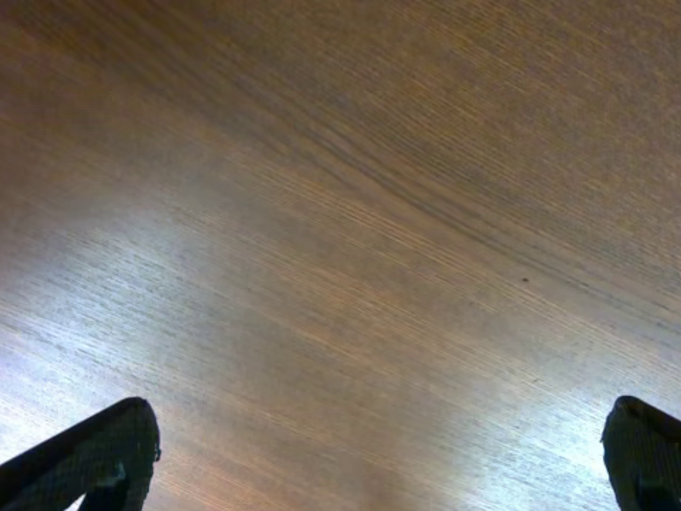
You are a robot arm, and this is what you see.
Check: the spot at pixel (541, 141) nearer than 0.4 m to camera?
yes
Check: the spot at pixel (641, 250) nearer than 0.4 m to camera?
yes
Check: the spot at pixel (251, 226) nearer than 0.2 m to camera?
no
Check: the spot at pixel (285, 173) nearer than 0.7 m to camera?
yes
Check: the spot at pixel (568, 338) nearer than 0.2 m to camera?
no
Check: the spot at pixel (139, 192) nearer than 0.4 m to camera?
yes
